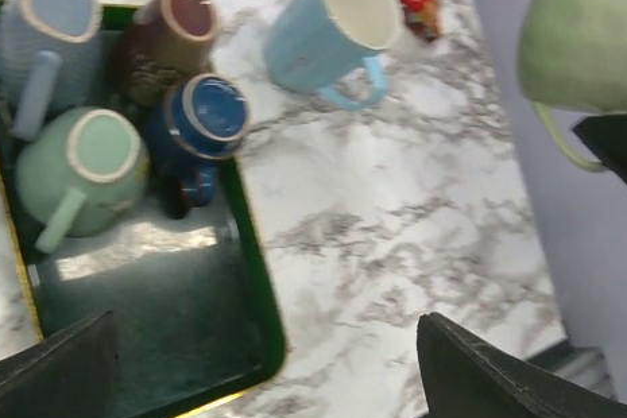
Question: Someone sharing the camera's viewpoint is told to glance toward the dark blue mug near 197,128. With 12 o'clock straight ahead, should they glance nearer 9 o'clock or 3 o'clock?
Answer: 9 o'clock.

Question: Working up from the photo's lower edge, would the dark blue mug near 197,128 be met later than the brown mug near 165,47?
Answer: No.

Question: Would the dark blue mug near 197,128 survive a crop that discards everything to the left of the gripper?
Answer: No.

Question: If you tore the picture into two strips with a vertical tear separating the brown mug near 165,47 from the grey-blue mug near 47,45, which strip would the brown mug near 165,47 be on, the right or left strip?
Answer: Right.

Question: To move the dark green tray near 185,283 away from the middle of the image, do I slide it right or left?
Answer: Left.

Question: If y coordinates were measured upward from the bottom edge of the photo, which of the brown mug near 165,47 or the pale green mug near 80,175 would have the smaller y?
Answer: The pale green mug.

